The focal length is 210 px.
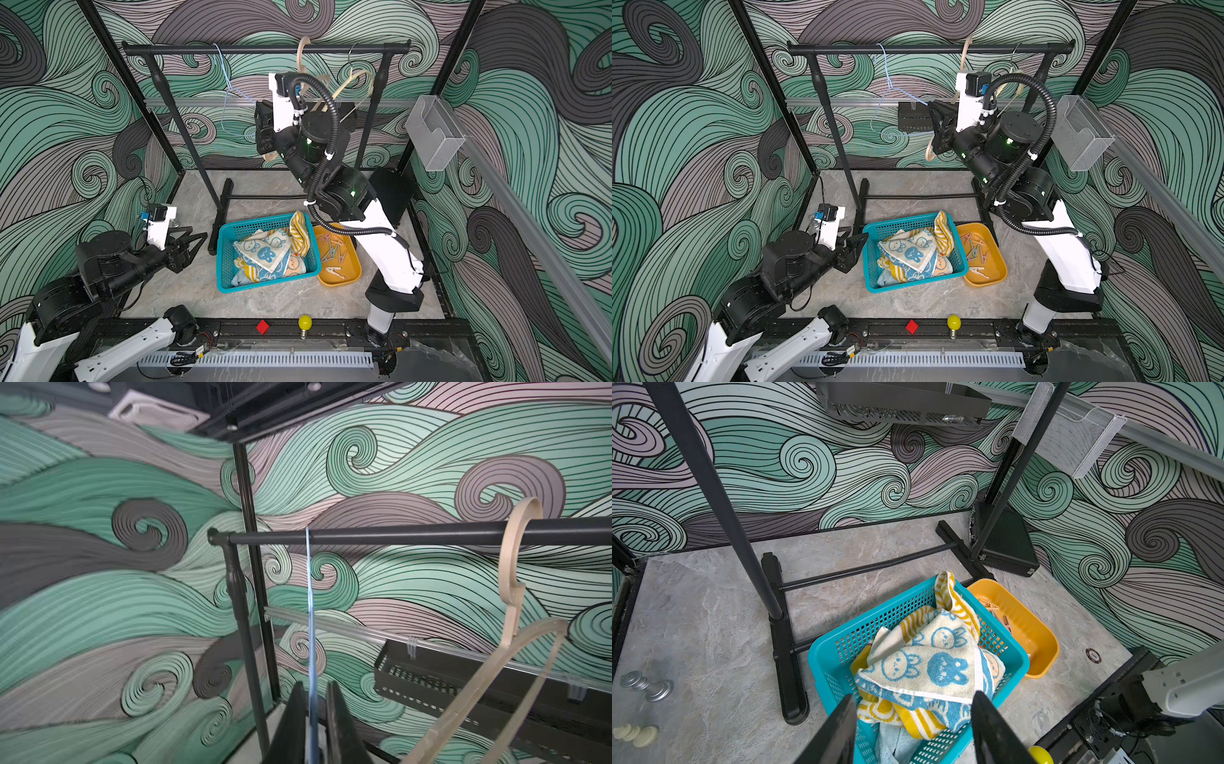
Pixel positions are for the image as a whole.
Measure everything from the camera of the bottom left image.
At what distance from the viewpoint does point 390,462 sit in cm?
48.6

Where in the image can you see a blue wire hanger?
(311, 613)

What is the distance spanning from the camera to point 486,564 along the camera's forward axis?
44.5 centimetres

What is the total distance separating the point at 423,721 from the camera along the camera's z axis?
0.608m

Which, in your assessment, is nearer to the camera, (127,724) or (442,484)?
(442,484)

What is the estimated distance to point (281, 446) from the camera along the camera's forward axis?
2.036 ft

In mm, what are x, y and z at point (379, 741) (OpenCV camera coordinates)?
(220, 518, 698)

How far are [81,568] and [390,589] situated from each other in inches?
26.90

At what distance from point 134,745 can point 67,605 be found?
14.46 inches

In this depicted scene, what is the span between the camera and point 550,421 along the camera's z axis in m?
0.350

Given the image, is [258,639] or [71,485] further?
[258,639]

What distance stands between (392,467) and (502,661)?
0.428m

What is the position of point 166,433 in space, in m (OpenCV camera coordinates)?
(-0.358, -0.317, 0.529)

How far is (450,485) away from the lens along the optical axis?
0.442m

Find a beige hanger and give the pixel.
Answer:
(508,563)

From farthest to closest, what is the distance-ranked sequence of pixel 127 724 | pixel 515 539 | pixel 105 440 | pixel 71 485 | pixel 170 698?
1. pixel 170 698
2. pixel 127 724
3. pixel 105 440
4. pixel 71 485
5. pixel 515 539

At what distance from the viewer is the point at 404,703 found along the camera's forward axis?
448mm

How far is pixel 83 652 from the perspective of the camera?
441 mm

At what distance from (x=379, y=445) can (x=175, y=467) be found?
50.8 cm
